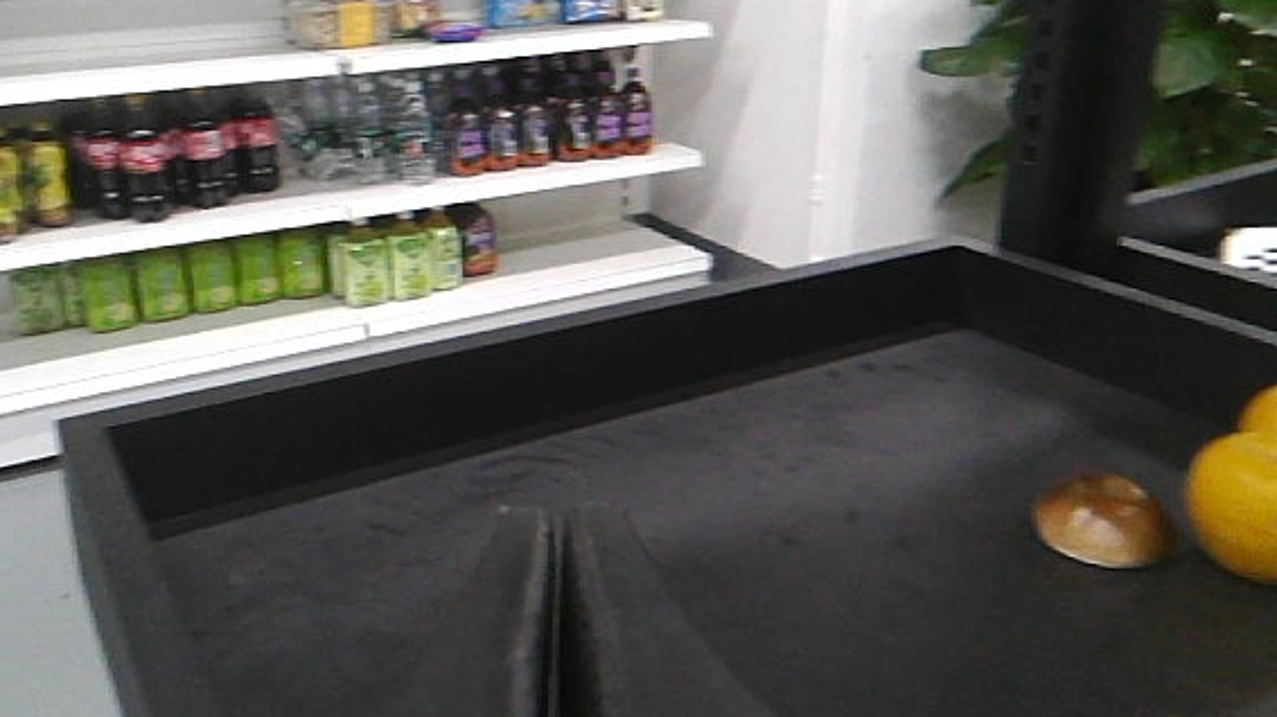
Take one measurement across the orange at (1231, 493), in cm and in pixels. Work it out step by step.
Physical size ≈ 7.5 cm
Endpoints: (1231, 434), (1231, 571)
Size in the image = 571 - 434 = 137 px
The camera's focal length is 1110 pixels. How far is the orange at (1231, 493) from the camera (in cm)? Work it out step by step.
Depth = focal length · physical size / size in the image = 1110 · 7.5 / 137 = 60.8 cm
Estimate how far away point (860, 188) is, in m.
2.572
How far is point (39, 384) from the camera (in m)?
2.152
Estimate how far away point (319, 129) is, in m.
2.523
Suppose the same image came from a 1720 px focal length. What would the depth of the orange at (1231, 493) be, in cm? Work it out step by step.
Depth = focal length · physical size / size in the image = 1720 · 7.5 / 137 = 94.2 cm
